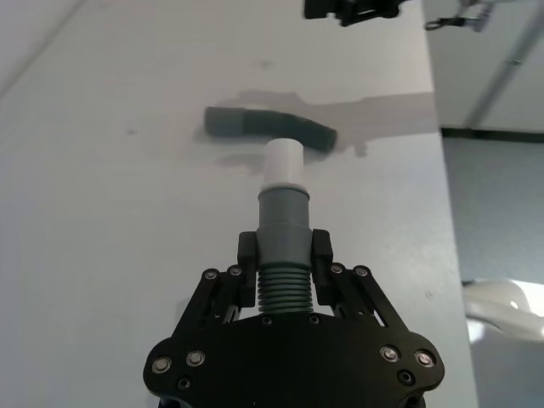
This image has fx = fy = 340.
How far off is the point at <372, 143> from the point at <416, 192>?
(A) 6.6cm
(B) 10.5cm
A
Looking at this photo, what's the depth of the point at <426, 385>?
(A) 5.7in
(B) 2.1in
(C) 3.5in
C
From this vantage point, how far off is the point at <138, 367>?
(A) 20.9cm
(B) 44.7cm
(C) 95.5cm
A
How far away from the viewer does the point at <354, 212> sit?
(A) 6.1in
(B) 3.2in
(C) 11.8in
C
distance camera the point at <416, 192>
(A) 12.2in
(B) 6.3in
A
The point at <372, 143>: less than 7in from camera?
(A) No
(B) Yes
A
